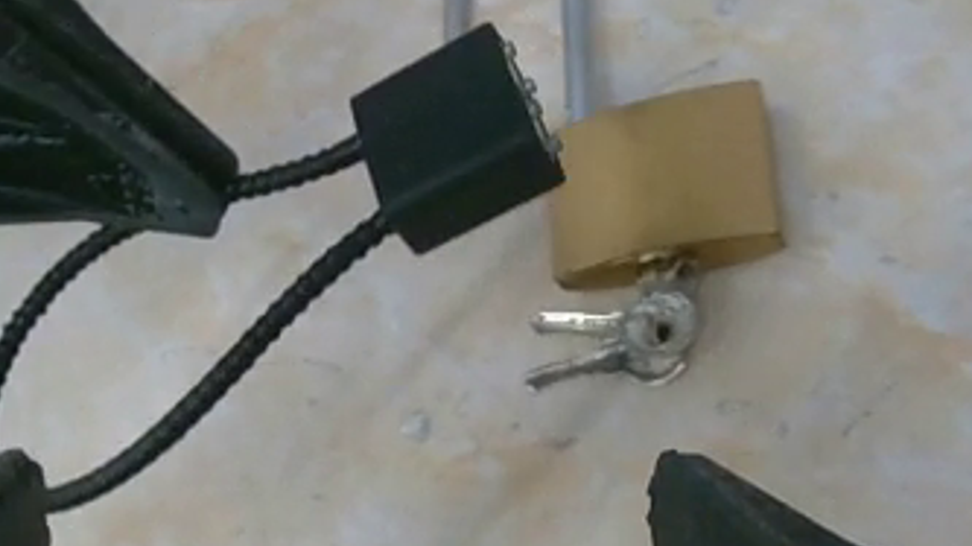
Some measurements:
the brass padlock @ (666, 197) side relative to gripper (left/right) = right
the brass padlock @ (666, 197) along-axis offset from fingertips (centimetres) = 12.5
